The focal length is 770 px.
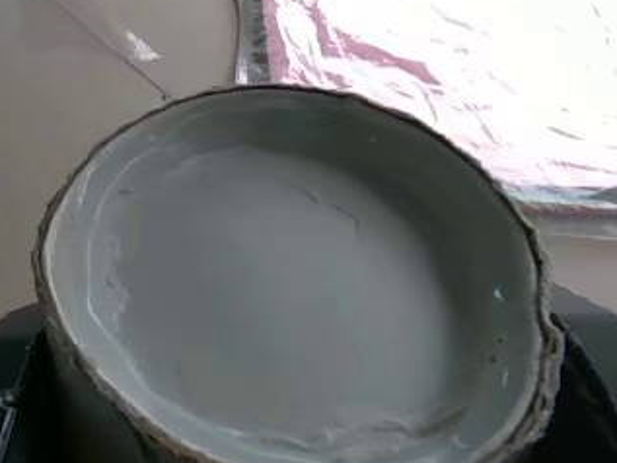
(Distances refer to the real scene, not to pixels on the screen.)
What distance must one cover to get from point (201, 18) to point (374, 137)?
0.383 metres

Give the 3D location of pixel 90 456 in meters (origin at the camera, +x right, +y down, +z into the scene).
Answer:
(-0.020, 0.020, 0.067)

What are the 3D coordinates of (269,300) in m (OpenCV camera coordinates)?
(-0.004, 0.007, 0.073)

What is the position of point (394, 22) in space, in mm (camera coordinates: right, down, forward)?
(49, -121, 453)

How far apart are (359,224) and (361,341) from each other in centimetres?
1.4

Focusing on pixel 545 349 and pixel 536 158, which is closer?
pixel 545 349

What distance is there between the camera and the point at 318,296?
7.4cm

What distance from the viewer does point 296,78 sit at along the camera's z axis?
1.295 ft

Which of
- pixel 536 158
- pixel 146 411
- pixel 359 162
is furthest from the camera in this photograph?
pixel 536 158

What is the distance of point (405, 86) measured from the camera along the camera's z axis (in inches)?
16.09

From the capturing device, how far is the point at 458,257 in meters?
0.078

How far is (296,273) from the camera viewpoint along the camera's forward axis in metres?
0.075

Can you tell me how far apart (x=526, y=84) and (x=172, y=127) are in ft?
1.218

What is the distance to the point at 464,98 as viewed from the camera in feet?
1.346

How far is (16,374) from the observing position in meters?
0.068

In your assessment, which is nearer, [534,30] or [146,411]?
[146,411]

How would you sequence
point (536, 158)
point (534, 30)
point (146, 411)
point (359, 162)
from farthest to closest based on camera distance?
point (534, 30) > point (536, 158) > point (359, 162) > point (146, 411)

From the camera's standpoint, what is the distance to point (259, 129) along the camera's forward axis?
0.086 m

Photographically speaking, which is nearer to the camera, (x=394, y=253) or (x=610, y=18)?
(x=394, y=253)

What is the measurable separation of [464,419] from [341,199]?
1.03 inches

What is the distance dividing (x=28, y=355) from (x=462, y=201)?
46mm

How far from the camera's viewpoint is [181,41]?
425mm
